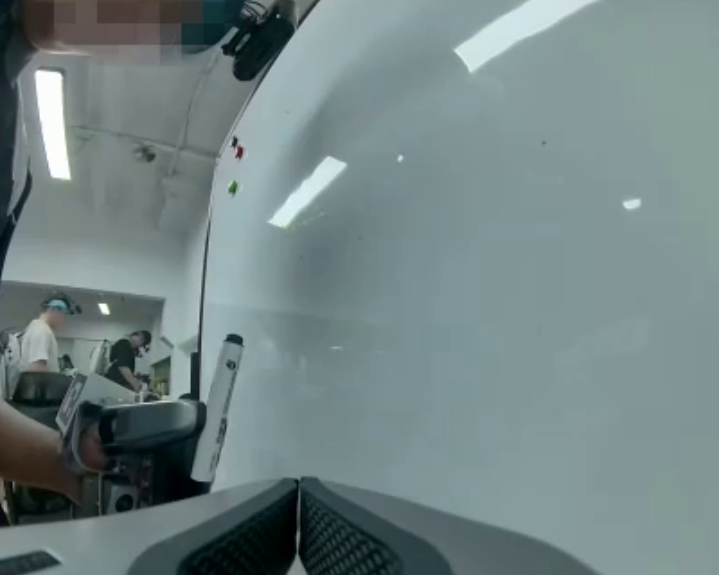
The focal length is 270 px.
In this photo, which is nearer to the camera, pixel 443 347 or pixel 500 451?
pixel 500 451

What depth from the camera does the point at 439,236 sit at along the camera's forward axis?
159 mm

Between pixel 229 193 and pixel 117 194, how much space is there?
307.8 centimetres

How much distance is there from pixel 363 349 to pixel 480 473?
0.346 ft

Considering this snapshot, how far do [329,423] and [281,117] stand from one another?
428mm

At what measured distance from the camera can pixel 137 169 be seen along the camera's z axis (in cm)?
212.5

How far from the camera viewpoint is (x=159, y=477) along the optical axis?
13.4cm

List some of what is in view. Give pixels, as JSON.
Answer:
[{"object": "marker", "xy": [216, 408]}]

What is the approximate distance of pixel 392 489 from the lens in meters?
0.14

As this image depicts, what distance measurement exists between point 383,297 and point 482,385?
0.08 m

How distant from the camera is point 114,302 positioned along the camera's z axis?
2.72 m

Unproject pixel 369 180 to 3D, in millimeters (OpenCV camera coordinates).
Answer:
(9, -83, 213)

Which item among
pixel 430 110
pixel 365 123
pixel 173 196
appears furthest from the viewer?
pixel 173 196

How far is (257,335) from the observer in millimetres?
322

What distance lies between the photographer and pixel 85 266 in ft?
7.15

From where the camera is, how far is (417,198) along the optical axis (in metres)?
0.18

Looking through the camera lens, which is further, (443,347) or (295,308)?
(295,308)

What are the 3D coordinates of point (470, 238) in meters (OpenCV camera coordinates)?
(0.058, -0.027, 0.144)
